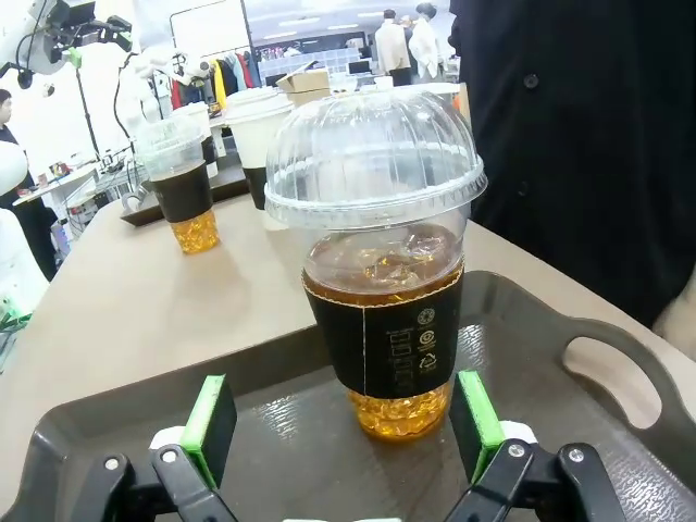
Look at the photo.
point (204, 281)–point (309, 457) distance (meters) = 0.273
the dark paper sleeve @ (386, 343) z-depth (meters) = 0.162
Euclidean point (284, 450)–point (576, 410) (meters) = 0.180
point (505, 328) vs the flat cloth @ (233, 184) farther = No flat cloth visible
